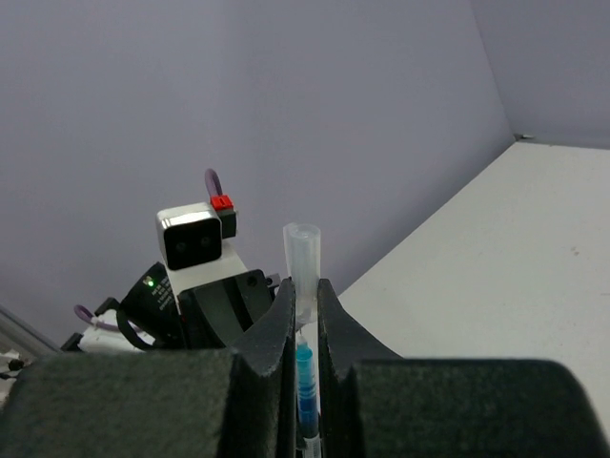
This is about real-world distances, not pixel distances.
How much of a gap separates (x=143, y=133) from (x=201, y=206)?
0.407 meters

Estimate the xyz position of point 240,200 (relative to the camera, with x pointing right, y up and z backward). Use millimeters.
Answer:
(-134, 63, -697)

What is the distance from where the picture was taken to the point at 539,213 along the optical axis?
2.150 feet

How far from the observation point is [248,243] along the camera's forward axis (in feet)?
2.385

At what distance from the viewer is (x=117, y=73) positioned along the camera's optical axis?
569 millimetres

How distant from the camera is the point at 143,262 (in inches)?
26.07

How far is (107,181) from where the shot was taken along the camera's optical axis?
1.981 ft

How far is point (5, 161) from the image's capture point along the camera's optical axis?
54.6 cm

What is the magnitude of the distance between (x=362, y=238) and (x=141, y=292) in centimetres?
57.0

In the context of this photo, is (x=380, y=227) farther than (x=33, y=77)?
Yes

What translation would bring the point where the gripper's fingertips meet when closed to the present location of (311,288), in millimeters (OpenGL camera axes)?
(1, -2, 8)

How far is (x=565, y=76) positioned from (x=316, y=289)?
31.56 inches

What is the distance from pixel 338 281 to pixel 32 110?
2.028ft

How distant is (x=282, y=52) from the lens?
2.142 feet

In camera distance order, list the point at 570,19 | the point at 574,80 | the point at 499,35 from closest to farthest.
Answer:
the point at 570,19 → the point at 574,80 → the point at 499,35

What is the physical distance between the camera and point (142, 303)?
31.5 cm

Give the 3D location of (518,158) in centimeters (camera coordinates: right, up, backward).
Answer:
(44.5, 16.5, -80.6)

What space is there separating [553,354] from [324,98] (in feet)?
1.797

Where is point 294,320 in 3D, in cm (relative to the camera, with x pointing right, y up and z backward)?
(-0.5, -2.3, -10.1)

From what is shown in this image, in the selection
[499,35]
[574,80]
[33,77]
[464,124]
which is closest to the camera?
[33,77]

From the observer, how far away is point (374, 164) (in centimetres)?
78.3

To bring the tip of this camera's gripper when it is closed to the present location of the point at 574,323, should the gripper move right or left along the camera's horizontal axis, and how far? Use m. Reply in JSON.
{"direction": "right", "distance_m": 0.341}

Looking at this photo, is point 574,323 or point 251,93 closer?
point 574,323

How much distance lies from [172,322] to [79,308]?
398mm

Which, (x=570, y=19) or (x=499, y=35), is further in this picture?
(x=499, y=35)

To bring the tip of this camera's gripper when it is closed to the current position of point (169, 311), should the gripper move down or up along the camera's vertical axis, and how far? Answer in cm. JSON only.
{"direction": "down", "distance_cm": 4.7}

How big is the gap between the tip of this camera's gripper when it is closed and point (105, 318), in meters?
0.456
